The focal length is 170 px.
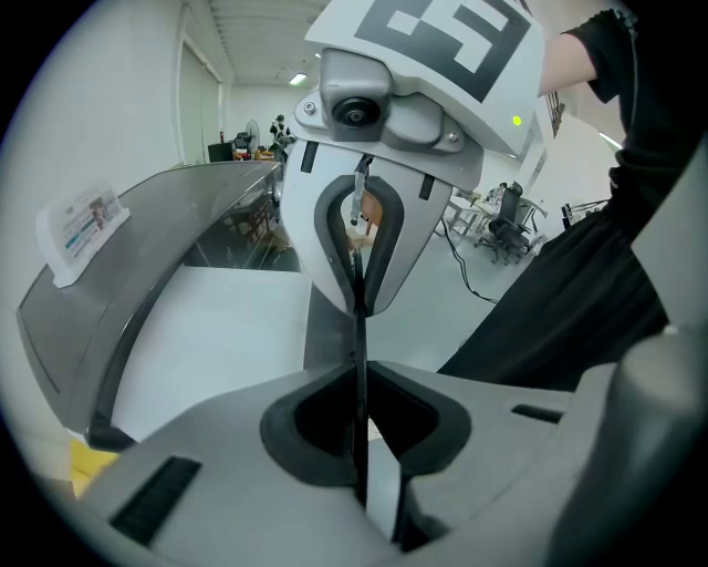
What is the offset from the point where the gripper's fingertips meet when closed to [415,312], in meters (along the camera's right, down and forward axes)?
(0.521, 0.212, 1.257)

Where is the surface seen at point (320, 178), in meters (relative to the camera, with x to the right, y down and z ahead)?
(-0.020, -0.063, 0.090)

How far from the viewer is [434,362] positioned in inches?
43.19

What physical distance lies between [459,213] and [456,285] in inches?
54.38

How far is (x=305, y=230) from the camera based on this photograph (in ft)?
0.336

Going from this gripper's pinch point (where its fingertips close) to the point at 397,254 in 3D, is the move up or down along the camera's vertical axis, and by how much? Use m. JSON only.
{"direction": "up", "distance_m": 0.072}

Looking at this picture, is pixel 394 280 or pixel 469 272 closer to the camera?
pixel 394 280

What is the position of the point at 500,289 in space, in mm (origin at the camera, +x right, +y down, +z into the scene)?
(1910, 98, 1752)

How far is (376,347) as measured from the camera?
1.130 m

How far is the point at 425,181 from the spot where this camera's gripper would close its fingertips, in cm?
12.5

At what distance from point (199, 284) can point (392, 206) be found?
19.3 cm

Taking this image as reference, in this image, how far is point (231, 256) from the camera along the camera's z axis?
0.199 meters

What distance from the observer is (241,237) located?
0.727ft

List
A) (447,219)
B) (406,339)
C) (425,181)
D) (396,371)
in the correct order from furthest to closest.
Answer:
(447,219)
(406,339)
(425,181)
(396,371)

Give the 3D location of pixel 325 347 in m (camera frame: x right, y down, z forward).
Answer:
(-0.021, 0.050, 0.121)

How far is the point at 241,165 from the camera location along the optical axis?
32.5 centimetres

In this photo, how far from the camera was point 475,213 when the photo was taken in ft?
7.807

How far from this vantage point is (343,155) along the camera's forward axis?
8.5cm

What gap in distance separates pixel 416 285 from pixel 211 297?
163.9cm

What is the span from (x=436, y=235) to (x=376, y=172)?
2644mm

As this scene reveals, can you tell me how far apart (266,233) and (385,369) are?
0.338 metres

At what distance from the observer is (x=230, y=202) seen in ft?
0.621

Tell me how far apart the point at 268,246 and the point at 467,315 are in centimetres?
173.6

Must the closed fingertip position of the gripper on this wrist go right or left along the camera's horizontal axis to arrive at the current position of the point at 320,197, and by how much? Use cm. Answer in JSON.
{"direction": "left", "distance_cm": 2.9}

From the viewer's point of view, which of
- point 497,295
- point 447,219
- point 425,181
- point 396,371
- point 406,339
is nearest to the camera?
point 396,371

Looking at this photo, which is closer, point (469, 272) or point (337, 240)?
point (337, 240)

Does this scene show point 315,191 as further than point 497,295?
No
